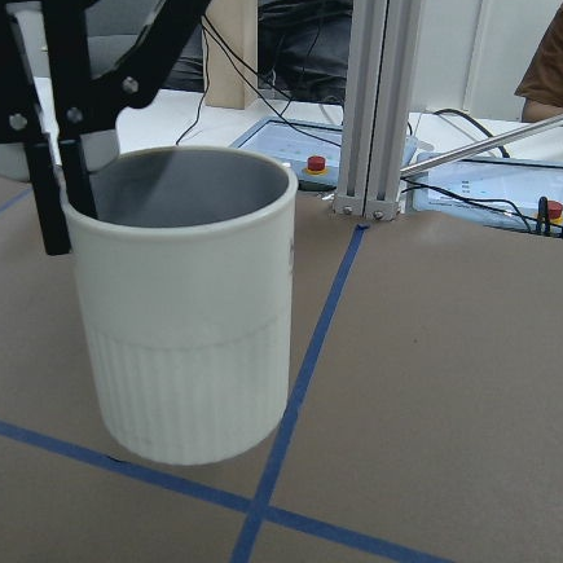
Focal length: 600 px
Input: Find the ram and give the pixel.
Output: No ram visible
Input: Any cup in view?
Output: Yes
Input: Give the pixel coordinates of the aluminium post.
Output: (377, 71)
